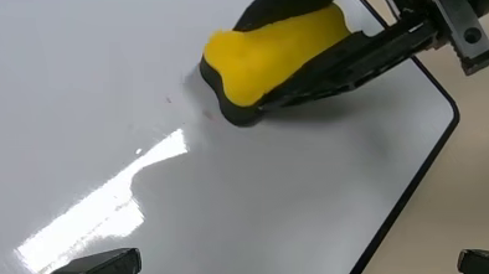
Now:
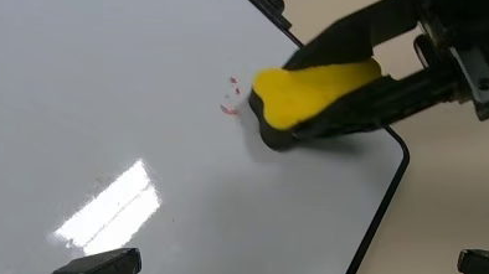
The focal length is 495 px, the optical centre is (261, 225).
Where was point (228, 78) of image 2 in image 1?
hidden
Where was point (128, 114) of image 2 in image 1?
[170, 24]
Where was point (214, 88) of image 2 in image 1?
hidden
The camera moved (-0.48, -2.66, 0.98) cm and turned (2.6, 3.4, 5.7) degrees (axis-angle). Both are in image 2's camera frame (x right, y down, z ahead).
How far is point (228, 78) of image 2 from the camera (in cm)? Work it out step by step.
Same point in image 1: hidden, so can't triangulate
Depth ≈ 24.1 cm
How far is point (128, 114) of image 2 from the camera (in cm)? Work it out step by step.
Same point in image 1: (170, 24)
Lens distortion: small
Without the rotation = (170, 24) rotated by (-2.6, -3.4, -5.7) degrees = (123, 58)
Parallax in y = 58 − 114 = -56 px
Pixels from centre = 58 − 225 = -167 px
Depth = (focal length × move down − pixels from centre × move ahead) ÷ parallax = (495 × (-2.66) − (-167) × 0.98) ÷ (-56) = (-1316.7 − (-163.66)) ÷ (-56) = -1153.04 ÷ (-56) = 20.6 cm
